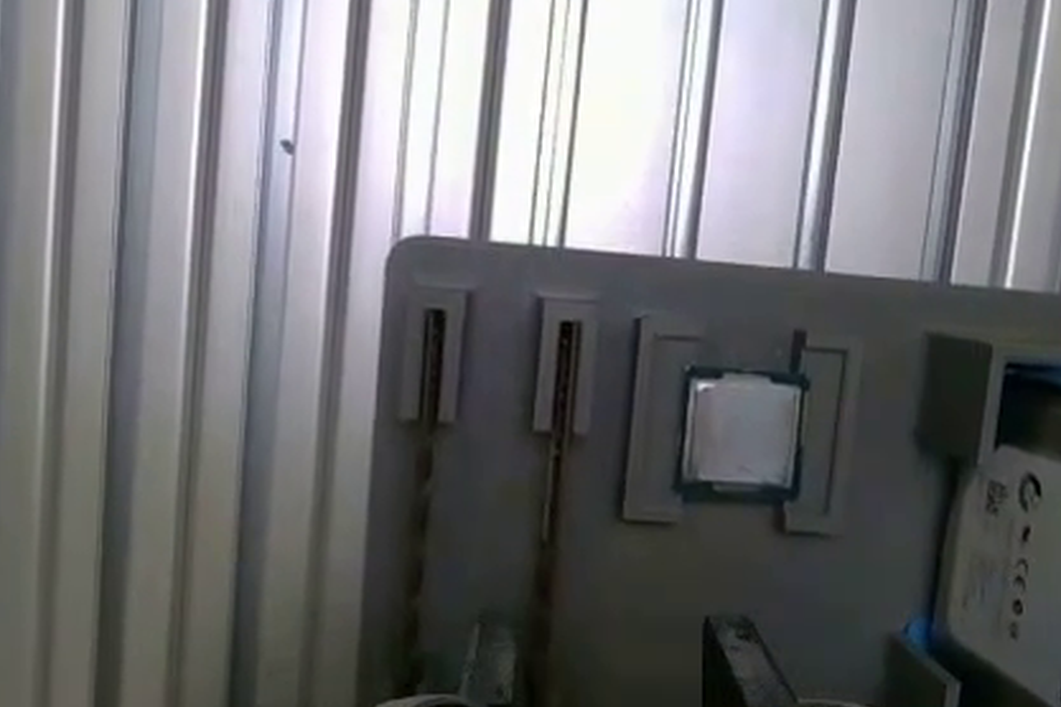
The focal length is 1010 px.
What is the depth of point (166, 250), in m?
0.29
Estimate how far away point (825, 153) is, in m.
0.30
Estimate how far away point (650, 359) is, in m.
0.28
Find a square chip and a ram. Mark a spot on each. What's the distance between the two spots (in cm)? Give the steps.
Square chip: pixel (744, 431), depth ≈ 28.5 cm
Ram: pixel (553, 514), depth ≈ 29.3 cm
Offset across the image ≈ 5.9 cm
Depth offset = 29.3 - 28.5 = 0.8 cm
Distance = √(offset across the image² + depth offset²) = √(5.9² + 0.8²) = 6.0 cm
